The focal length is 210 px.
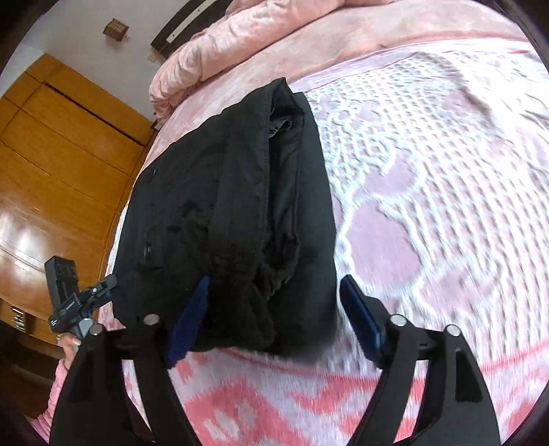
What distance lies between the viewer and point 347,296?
101 millimetres

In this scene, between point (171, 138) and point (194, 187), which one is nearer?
point (194, 187)

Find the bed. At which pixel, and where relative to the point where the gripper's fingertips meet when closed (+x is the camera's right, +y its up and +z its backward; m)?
[429,172], offset (0.118, 0.078, 0.001)

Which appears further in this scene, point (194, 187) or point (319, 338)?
point (194, 187)

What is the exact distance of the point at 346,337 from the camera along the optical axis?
0.115 metres

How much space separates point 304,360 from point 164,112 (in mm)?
1385

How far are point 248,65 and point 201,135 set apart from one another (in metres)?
0.577

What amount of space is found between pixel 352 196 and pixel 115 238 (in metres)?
0.899

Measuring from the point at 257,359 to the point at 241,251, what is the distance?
0.101 meters

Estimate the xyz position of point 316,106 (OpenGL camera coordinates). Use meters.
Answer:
(0.051, 0.150, -0.232)

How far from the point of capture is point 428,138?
13.4cm

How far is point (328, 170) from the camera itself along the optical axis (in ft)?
0.618

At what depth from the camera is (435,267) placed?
0.349 ft

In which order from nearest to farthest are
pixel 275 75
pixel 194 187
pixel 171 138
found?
pixel 194 187 < pixel 275 75 < pixel 171 138

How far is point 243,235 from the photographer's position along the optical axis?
108mm

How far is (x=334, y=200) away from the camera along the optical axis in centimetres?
17.4

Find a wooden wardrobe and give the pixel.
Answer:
(51, 164)

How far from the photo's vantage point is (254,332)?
113 millimetres

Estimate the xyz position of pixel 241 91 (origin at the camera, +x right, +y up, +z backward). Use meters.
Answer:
(-0.085, 0.329, -0.436)
